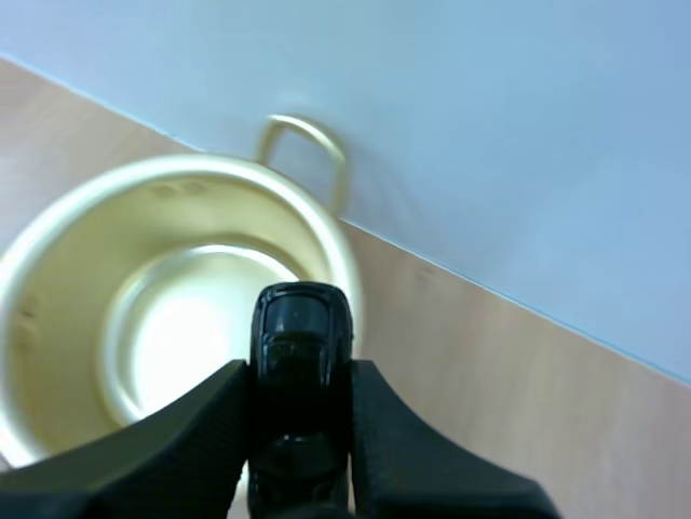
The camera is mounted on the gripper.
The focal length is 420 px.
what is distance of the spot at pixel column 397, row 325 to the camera 0.257 m from the camera.
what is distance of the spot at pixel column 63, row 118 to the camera 0.321 m from the camera.
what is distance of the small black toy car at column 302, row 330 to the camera 0.105 m from the camera.
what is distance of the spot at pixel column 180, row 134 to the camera 0.305 m from the camera.
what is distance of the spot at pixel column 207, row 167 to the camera 0.211 m from the camera.
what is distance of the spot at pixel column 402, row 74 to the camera 0.159 m from the camera.
